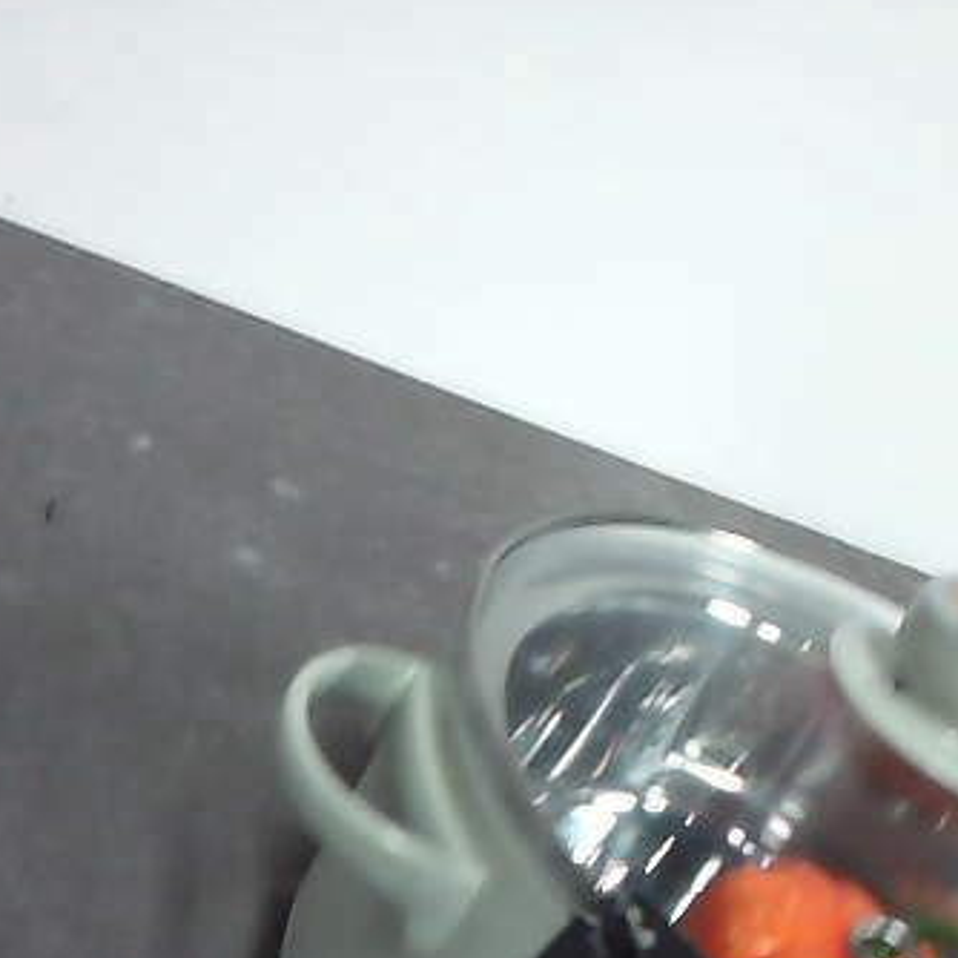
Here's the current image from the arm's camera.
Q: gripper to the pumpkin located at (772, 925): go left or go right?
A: Right.
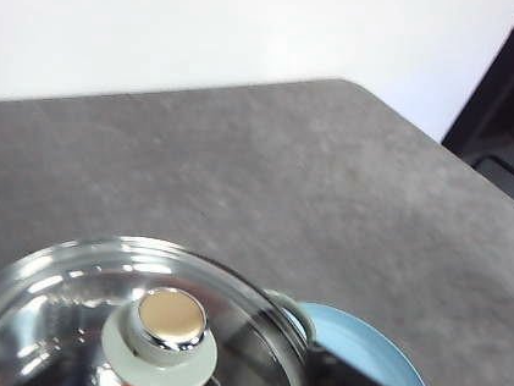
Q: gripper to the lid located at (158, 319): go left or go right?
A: Left.
